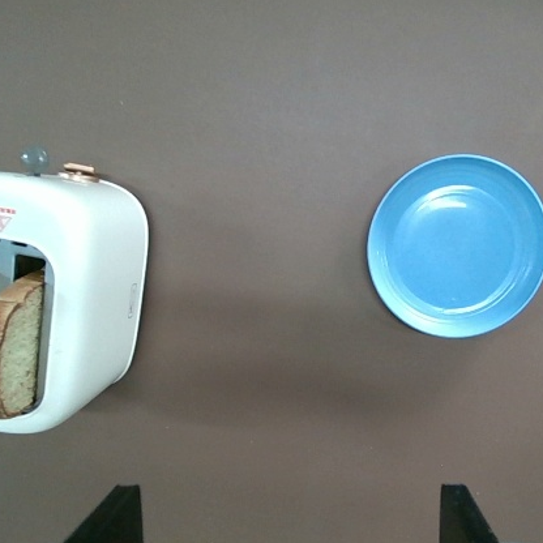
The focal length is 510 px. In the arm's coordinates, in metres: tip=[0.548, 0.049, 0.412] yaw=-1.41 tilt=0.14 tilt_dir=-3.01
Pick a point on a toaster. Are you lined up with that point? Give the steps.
Toaster: at (85, 299)
Spot straight below the gripper: (316, 274)
Error right in the picture ≈ -0.195 m
Error up in the picture ≈ 0.007 m (measured parallel to the ground, though from here the point appears below the landing spot)
Picture right, in the arm's axes = (cos(yaw), sin(yaw)) = (cos(-1.41), sin(-1.41)) = (0.160, -0.987)
Picture up, in the arm's axes = (-sin(yaw), cos(yaw)) = (0.987, 0.160)
Move = error right × picture right + error up × picture up = -0.195 × (0.160, -0.987) + 0.007 × (0.987, 0.160) = (-0.024, 0.194) m
Goal = tip + move = (0.548, 0.049) + (-0.024, 0.194) = (0.524, 0.243) m
Distance to move = √((-0.024)² + 0.194²) = 0.195 m
Lined up (within 0.02 m)? 0.195 ≥ 0.02, so no
